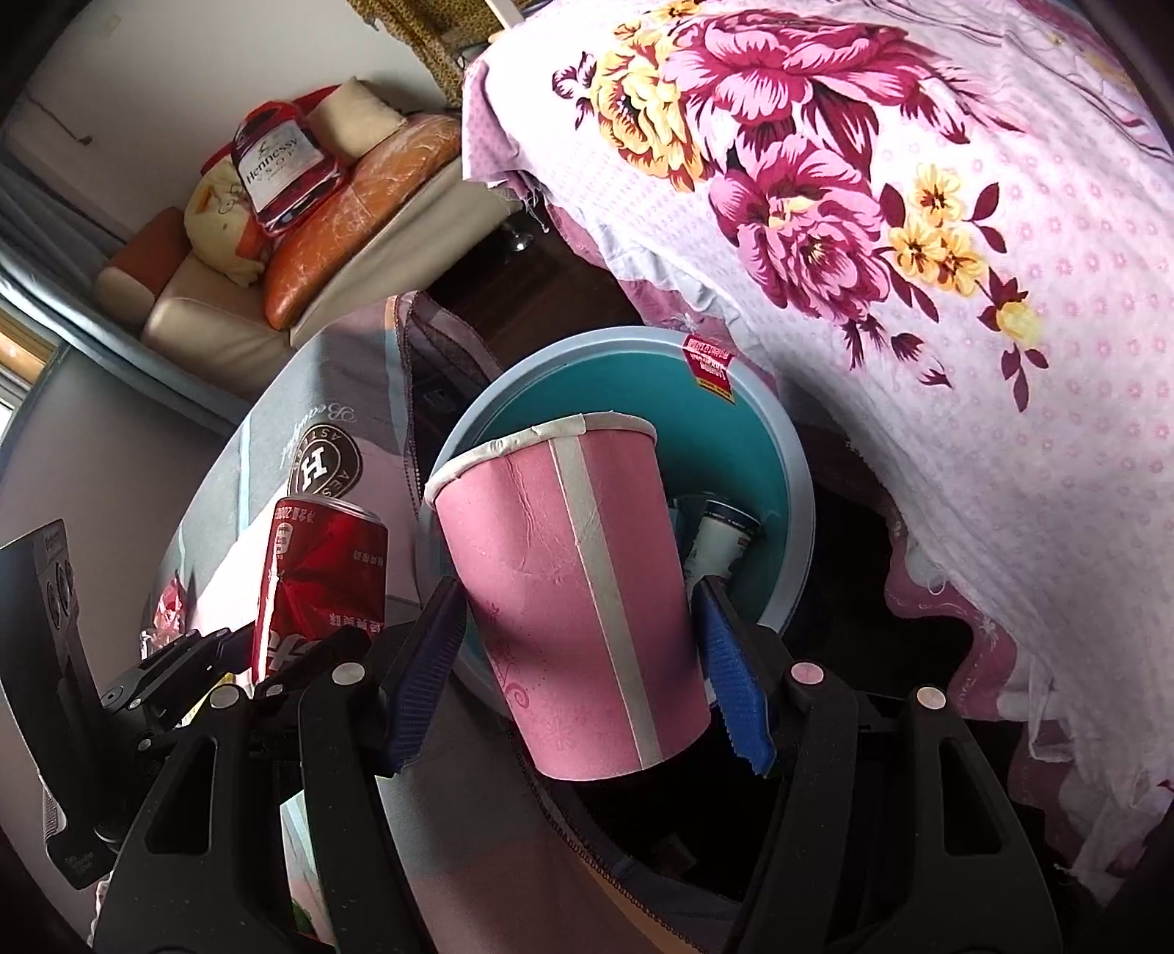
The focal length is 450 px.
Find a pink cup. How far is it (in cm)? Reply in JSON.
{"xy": [556, 528], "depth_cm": 10.0}
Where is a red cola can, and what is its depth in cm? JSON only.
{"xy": [328, 548], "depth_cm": 16.7}
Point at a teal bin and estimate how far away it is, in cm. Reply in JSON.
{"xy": [617, 376], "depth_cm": 29.4}
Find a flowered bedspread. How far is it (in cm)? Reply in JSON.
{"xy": [919, 207], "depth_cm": 11.4}
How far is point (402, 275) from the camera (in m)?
0.921
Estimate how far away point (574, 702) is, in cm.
9.5
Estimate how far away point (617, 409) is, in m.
0.324
